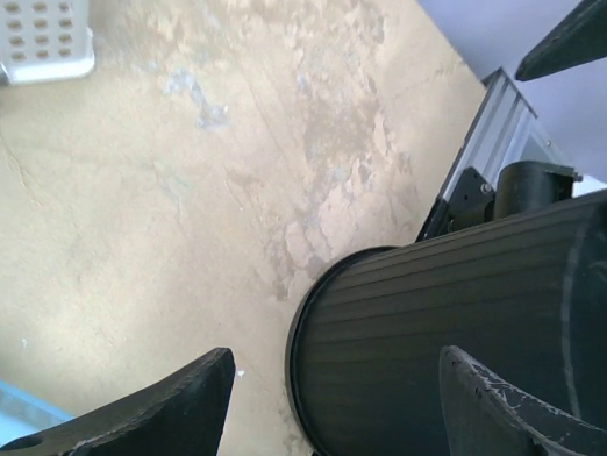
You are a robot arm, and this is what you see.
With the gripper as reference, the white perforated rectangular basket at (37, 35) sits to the left.
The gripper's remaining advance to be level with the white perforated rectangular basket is two hundred forty-three millimetres.
